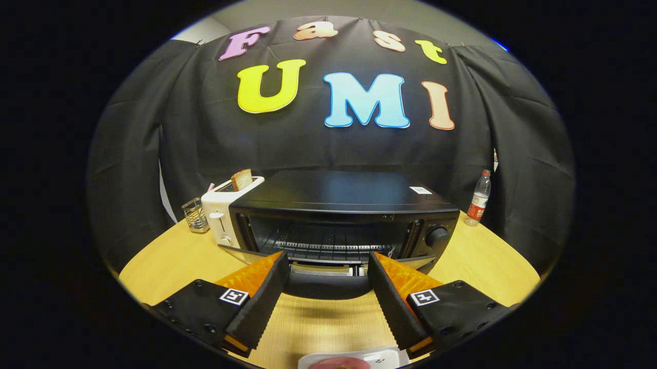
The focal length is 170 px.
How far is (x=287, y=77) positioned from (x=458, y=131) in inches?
31.17

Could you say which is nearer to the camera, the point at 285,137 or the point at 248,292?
the point at 248,292

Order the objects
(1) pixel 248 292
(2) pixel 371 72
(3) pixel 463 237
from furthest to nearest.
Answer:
(2) pixel 371 72 > (3) pixel 463 237 > (1) pixel 248 292

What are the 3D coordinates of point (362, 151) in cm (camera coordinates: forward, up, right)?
(58.6, 14.7, 10.7)

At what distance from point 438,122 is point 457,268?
0.645 metres

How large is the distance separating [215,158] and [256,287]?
68.6 cm

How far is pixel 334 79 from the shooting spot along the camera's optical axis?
1.632 ft

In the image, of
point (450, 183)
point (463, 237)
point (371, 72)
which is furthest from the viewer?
point (450, 183)

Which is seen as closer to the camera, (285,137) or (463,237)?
(463,237)

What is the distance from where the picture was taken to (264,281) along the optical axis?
0.276 ft

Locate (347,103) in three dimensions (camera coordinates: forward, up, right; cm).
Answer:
(53.1, 35.0, 5.1)

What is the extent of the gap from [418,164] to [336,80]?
0.503m

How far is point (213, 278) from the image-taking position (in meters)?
0.179

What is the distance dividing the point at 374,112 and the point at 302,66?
0.364m

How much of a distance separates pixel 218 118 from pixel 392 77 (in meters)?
0.743

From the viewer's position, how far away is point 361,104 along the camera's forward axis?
0.532 meters

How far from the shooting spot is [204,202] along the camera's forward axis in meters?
0.253

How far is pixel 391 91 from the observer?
515mm

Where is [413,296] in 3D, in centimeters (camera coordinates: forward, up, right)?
(5.8, -6.6, 4.2)

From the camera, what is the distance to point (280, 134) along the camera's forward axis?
0.552 metres

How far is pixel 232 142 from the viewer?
1.778 ft

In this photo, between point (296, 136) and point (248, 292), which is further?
point (296, 136)

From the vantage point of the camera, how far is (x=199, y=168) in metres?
0.556
